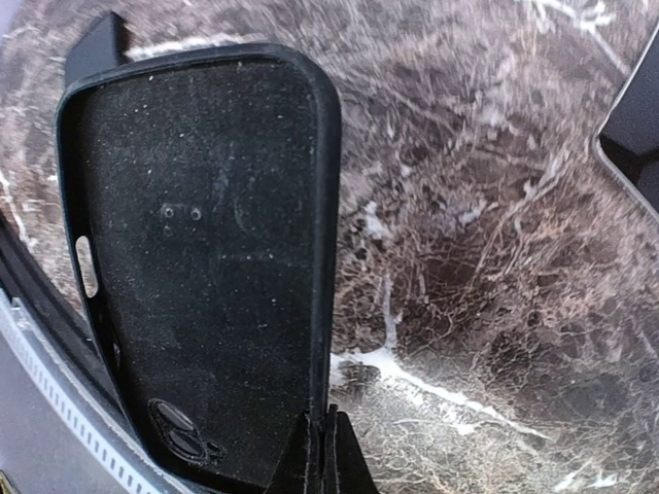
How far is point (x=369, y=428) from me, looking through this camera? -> 169 mm
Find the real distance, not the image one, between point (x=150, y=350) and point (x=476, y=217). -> 145 mm
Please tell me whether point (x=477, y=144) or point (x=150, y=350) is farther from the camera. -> point (x=477, y=144)
